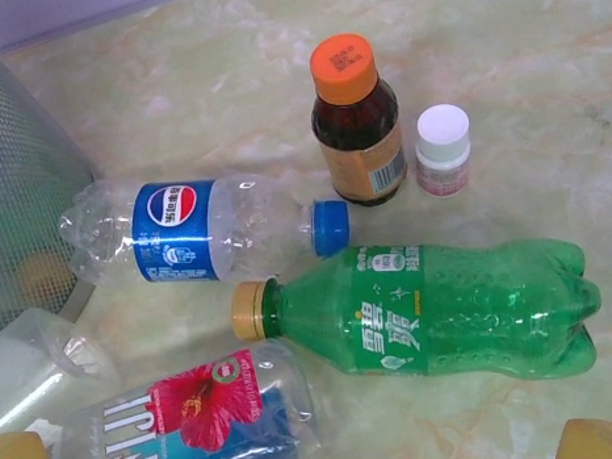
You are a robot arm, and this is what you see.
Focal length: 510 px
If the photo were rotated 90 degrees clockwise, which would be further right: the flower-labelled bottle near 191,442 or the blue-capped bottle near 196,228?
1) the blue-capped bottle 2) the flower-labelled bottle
1) the blue-capped bottle
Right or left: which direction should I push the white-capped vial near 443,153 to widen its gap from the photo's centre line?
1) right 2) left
1) right
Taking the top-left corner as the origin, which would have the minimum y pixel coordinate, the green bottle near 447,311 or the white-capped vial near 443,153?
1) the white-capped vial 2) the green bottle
1) the white-capped vial
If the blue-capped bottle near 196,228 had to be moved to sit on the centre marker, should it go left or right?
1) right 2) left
1) right
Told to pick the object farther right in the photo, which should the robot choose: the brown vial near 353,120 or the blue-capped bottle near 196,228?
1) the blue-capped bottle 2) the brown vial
2) the brown vial
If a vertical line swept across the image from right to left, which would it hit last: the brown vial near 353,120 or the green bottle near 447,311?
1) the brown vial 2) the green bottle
1) the brown vial
